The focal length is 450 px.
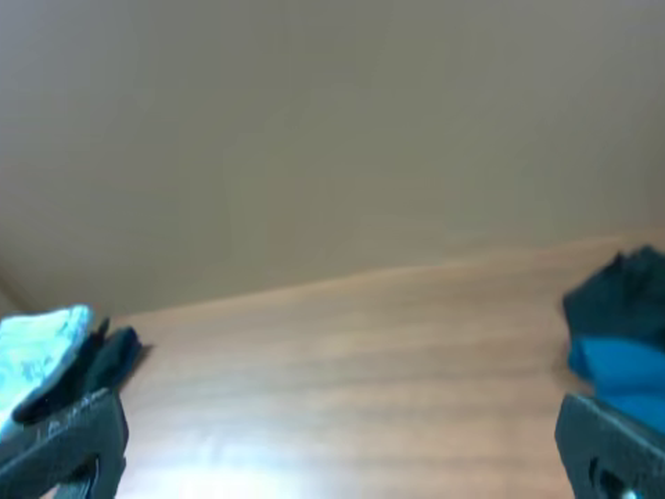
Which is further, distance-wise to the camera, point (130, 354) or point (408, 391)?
point (130, 354)

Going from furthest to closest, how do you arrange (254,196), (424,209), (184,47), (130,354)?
(130,354) → (254,196) → (424,209) → (184,47)

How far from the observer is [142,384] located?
2.372ft

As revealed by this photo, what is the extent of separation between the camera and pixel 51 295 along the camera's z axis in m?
0.962

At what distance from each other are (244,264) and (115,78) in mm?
338

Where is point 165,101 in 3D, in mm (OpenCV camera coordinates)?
(-230, -204, 628)

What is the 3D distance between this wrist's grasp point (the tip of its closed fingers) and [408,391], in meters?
0.440

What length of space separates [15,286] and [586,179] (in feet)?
3.565

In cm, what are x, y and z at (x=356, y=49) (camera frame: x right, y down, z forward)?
(2.9, -23.7, 52.9)

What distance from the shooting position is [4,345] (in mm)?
773

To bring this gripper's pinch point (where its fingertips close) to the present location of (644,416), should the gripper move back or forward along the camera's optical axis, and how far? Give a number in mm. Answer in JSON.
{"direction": "forward", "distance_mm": 268}

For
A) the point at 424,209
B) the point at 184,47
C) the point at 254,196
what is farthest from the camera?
the point at 254,196

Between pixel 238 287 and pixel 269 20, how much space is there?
1.502 ft

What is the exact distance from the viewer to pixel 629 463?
7.1 cm

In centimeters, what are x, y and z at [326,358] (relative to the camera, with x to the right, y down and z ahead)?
(-0.8, 14.6, 60.6)

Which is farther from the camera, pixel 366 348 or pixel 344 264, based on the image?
pixel 344 264

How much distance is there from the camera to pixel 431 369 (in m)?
0.521

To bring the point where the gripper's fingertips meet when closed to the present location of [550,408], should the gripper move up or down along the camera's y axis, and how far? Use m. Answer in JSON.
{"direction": "down", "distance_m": 0.120}

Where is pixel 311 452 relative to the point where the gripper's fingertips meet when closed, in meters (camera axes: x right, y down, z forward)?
(-0.027, 0.188, 0.399)

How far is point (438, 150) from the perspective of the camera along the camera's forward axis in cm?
58.4

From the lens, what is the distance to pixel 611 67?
0.479 m

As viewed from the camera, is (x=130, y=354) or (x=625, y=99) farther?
(x=130, y=354)

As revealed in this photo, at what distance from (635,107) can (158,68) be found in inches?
23.30

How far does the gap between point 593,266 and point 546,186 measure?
0.390 ft

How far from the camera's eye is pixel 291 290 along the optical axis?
778mm

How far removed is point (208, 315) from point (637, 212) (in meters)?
0.694

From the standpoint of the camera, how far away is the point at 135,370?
30.08 inches
